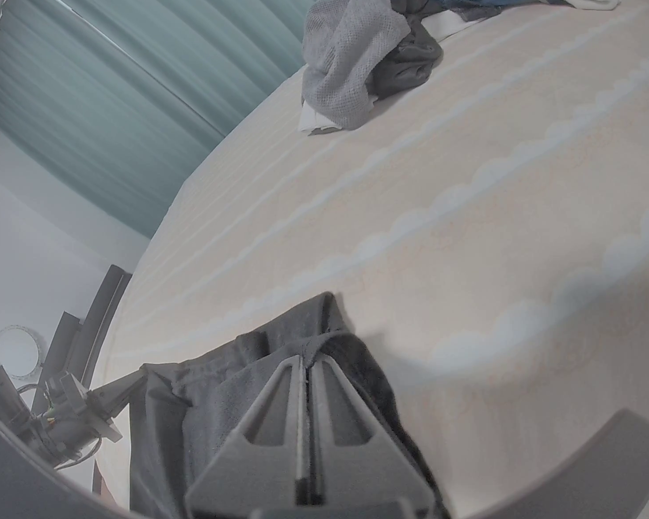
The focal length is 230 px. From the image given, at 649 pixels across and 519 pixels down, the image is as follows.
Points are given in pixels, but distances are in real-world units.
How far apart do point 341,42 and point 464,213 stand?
20.0 cm

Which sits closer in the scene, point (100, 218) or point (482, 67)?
point (482, 67)

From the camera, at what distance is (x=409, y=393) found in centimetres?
9.2

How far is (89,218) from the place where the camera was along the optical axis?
5.205ft

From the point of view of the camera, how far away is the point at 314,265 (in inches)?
6.53

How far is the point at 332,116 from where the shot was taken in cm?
21.7

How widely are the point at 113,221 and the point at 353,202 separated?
9.155 feet

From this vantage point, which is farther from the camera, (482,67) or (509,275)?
(482,67)

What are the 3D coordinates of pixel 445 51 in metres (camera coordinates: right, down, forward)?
(0.155, -0.244, 0.196)

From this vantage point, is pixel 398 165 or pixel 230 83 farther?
pixel 230 83

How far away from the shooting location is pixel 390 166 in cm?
16.6

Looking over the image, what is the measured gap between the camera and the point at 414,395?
0.090 meters

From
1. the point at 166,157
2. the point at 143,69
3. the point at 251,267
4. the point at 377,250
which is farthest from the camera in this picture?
the point at 166,157

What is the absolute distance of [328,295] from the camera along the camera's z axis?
134mm

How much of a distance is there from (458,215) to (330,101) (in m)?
0.174

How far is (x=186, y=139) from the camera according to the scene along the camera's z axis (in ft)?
4.302

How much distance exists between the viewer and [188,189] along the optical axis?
90.1 centimetres

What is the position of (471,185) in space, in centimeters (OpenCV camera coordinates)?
(8.6, -4.1, 11.7)

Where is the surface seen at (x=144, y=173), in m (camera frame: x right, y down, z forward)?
(-1.468, -0.690, 1.453)

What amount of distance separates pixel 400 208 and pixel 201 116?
1631 millimetres

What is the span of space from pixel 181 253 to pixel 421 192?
452 mm

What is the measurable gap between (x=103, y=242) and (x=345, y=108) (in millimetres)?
2678

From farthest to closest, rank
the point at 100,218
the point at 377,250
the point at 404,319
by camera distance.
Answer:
the point at 100,218
the point at 377,250
the point at 404,319
